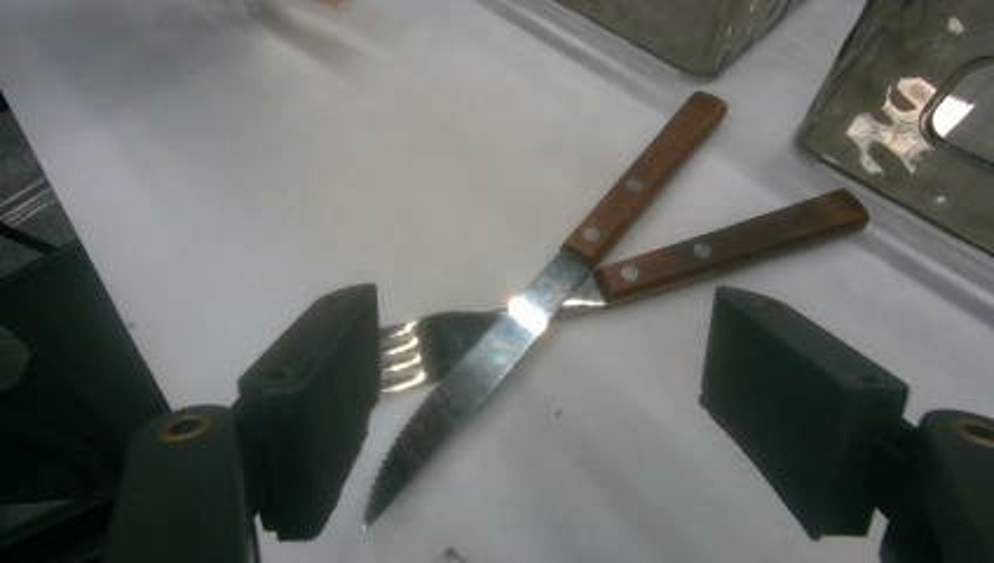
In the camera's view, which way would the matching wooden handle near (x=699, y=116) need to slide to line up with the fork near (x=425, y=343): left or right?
Left

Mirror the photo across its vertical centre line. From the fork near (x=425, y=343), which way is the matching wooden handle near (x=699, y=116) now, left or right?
Left

